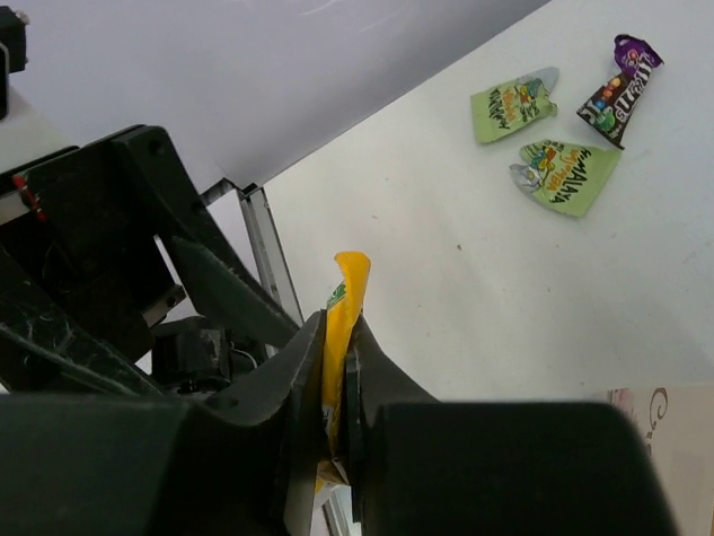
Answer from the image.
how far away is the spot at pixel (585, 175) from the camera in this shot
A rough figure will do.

47 centimetres from the camera.

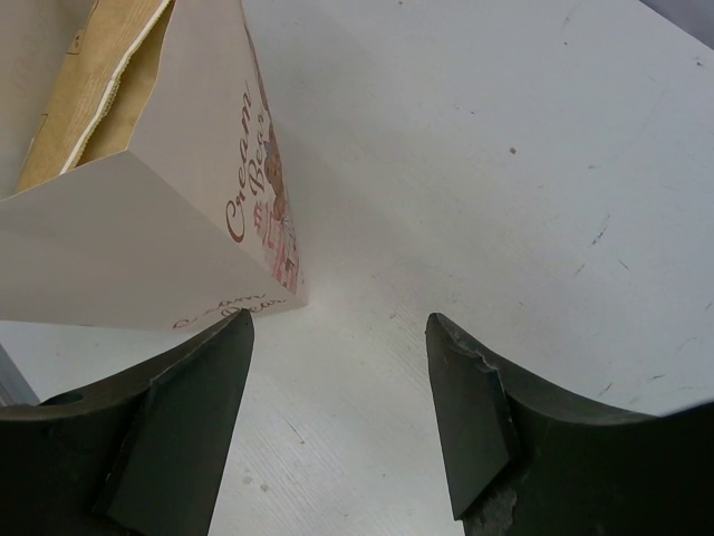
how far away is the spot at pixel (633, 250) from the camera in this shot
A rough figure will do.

39 centimetres from the camera.

